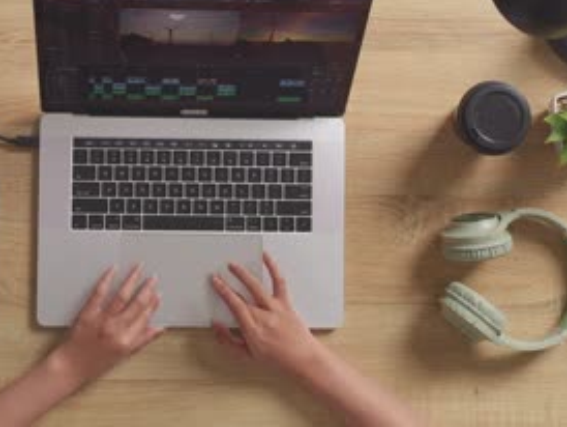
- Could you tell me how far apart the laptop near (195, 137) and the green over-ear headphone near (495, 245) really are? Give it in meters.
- approx. 0.355 meters
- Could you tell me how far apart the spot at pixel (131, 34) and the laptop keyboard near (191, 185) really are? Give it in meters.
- approx. 0.196 meters
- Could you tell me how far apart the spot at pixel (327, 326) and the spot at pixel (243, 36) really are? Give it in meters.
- approx. 0.350 meters
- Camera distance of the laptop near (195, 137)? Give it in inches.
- approx. 56.7 inches
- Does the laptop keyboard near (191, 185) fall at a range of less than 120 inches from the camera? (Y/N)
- Y
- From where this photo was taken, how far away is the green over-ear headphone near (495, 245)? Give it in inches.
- approx. 55.3 inches
